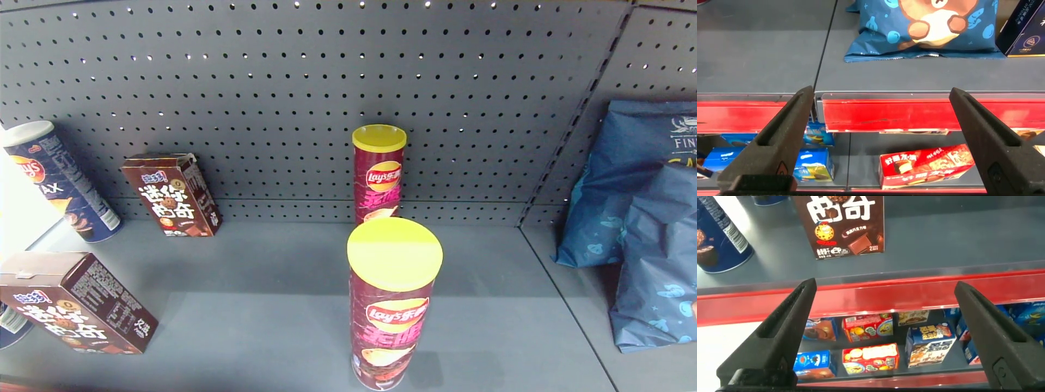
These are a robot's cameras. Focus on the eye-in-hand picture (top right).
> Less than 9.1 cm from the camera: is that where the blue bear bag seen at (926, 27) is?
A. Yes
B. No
B.
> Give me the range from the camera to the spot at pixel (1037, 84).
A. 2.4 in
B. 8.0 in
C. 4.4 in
B.
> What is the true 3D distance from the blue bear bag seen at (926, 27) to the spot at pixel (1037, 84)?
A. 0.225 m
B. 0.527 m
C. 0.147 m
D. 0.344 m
C.
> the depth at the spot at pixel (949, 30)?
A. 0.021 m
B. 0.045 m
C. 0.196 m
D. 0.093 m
C.
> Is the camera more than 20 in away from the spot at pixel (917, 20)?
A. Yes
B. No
B.
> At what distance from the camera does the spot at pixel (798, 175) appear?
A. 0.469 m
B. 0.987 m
A.
